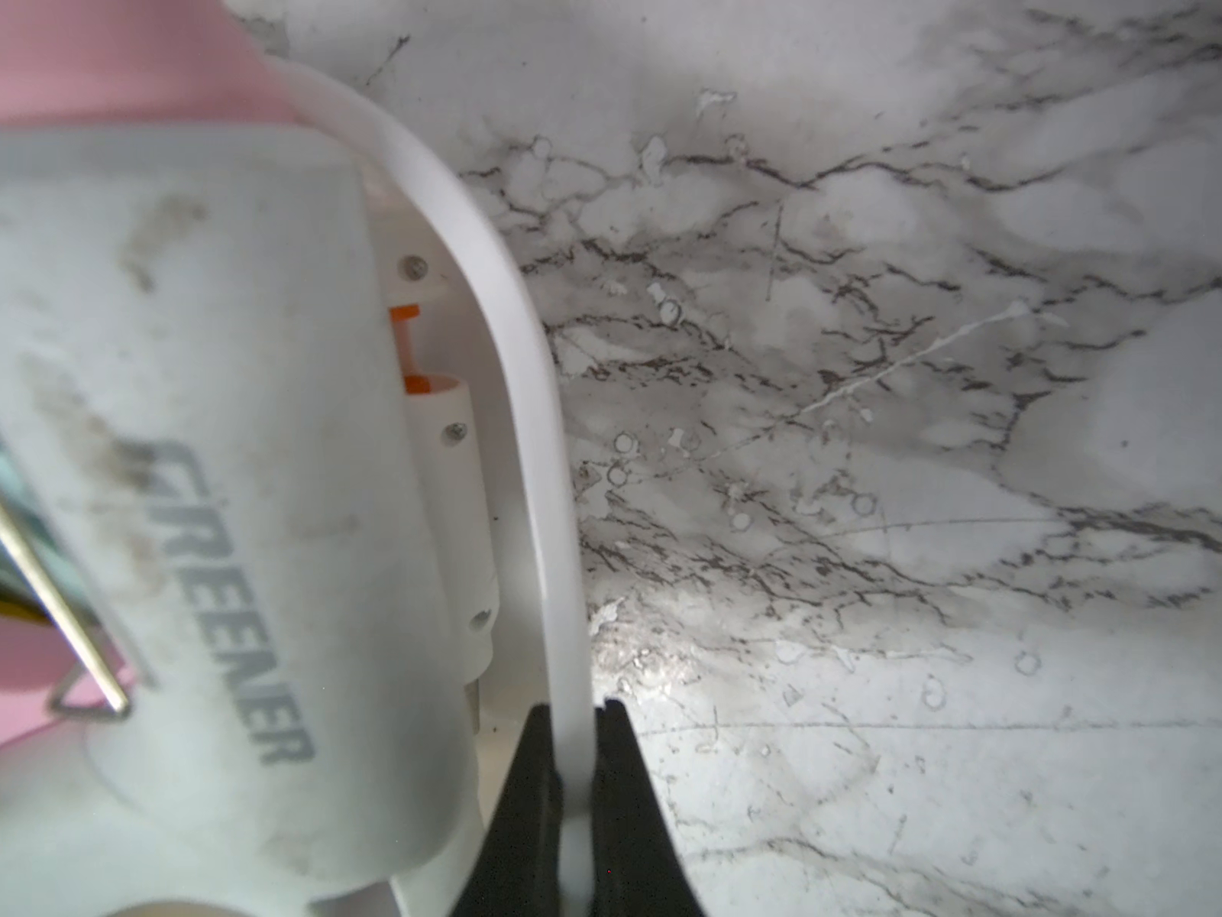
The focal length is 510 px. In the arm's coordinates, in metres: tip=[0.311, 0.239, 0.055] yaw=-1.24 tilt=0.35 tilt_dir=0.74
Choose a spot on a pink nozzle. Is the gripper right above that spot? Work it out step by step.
Pink nozzle: at (16, 62)
Going straight down, the gripper lands at: (603, 620)
Error right in the picture ≈ -0.049 m
Error up in the picture ≈ 0.091 m
Picture right, in the arm's axes = (cos(yaw), sin(yaw)) = (cos(-1.24), sin(-1.24)) = (0.325, -0.946)
Picture up, in the arm's axes = (-sin(yaw), cos(yaw)) = (0.946, 0.325)
Move = error right · picture right + error up · picture up = -0.049 · (0.325, -0.946) + 0.091 · (0.946, 0.325) = (0.070, 0.076) m
Target = tip + move = (0.311, 0.239) + (0.070, 0.076) = (0.381, 0.315) m
Length of the move = √(0.070² + 0.076²) = 0.103 m
Lined up (within 0.02 m)? 0.103 ≥ 0.02, so no
